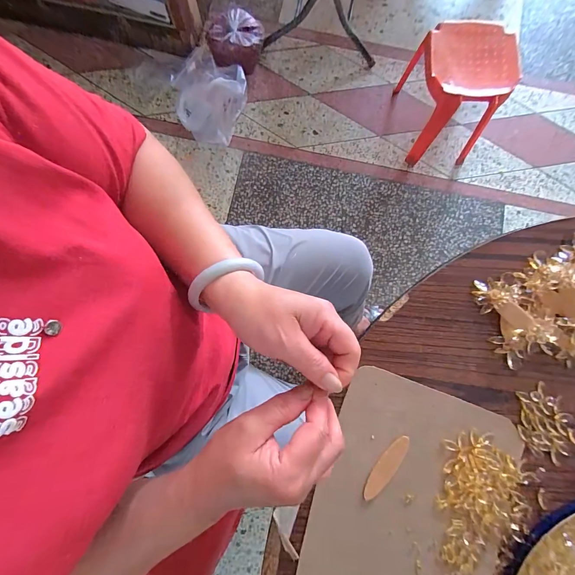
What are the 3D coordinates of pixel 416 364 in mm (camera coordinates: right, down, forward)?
(139, 83, 322)

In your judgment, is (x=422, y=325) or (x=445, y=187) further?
(x=445, y=187)

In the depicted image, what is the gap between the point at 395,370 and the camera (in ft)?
1.049

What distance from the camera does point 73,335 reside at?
182 millimetres

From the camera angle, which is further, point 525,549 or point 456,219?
point 456,219

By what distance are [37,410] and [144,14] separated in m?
1.500

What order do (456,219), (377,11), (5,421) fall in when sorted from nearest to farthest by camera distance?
(5,421), (456,219), (377,11)

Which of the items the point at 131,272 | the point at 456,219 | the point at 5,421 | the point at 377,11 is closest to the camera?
the point at 5,421

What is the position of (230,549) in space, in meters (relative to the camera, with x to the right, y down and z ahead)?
(-0.173, 0.803, 0.913)

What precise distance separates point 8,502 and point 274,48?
152.9cm

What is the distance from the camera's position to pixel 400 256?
108.0cm

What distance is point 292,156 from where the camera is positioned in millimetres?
1169

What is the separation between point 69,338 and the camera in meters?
0.180

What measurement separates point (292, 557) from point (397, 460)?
136 mm

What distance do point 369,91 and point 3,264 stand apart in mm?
1394

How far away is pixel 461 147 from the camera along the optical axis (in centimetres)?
112.4

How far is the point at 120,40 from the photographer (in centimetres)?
124.0

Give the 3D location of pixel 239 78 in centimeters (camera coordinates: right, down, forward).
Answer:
(-18.1, -78.2, 111.5)

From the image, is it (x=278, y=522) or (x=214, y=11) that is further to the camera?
(x=214, y=11)

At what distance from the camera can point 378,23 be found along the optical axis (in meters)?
1.193

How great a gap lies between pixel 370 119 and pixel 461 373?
3.907 ft

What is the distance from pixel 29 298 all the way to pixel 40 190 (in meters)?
0.059

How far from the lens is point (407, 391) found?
12.41 inches
